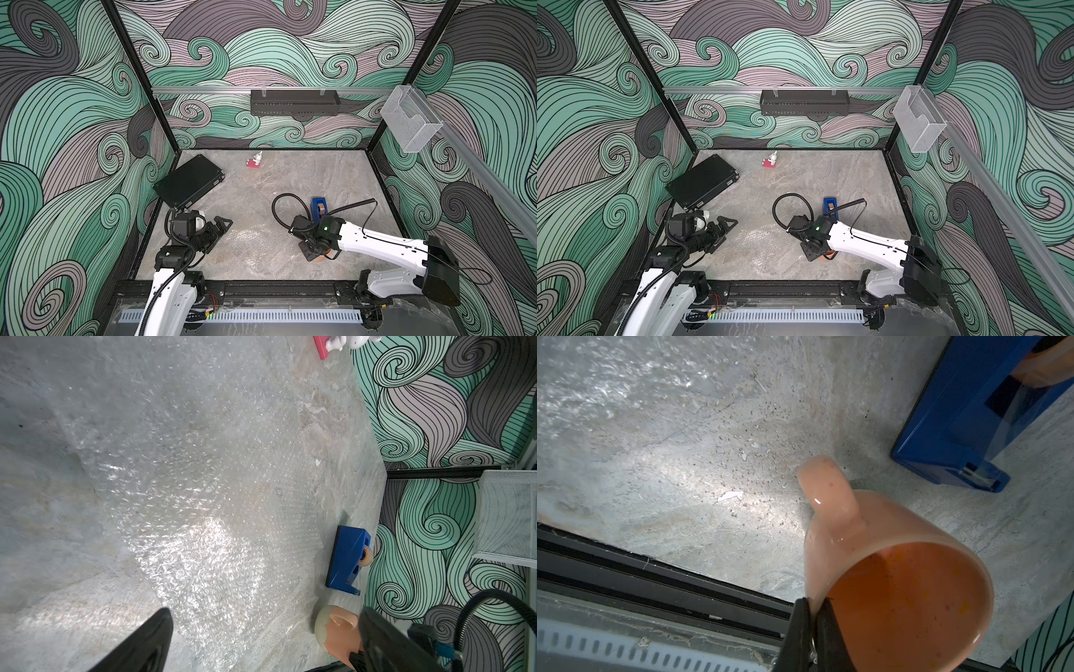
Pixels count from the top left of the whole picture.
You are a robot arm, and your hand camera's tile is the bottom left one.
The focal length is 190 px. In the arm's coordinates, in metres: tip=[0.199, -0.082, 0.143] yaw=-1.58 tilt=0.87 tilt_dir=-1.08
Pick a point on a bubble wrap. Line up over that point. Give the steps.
Bubble wrap: at (203, 539)
Where the gripper would land: (168, 550)
Error right in the picture ≈ 0.038 m
Error up in the picture ≈ 0.003 m
Picture right, in the arm's axes = (cos(yaw), sin(yaw)) = (cos(-1.58), sin(-1.58)) = (-0.009, -1.000)
Picture up, in the arm's axes = (-sin(yaw), cos(yaw)) = (1.000, -0.009)
Move = error right × picture right + error up × picture up = 0.038 × (-0.009, -1.000) + 0.003 × (1.000, -0.009) = (0.003, -0.038) m
Goal = tip + move = (0.199, -0.082) + (0.003, -0.038) = (0.202, -0.120) m
Length of the move = √(0.003² + (-0.038)²) = 0.038 m
Lined up before the move (within 0.02 m)? 0.038 ≥ 0.02, so no
